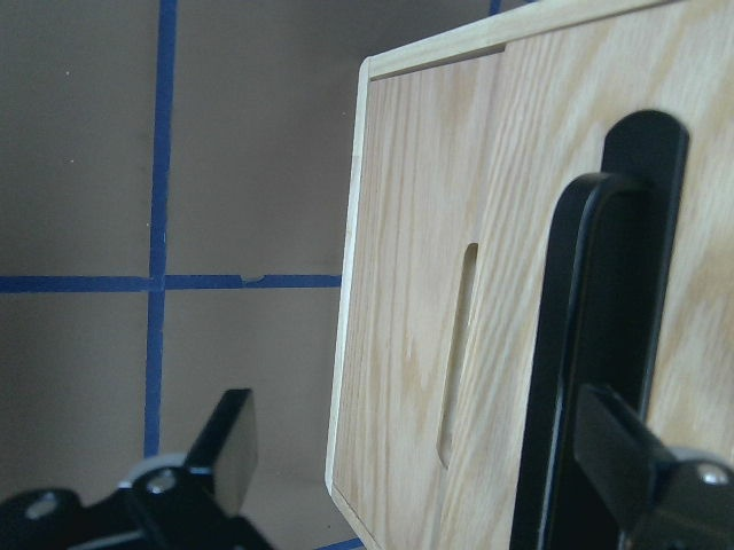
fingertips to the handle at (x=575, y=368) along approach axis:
1.4 centimetres
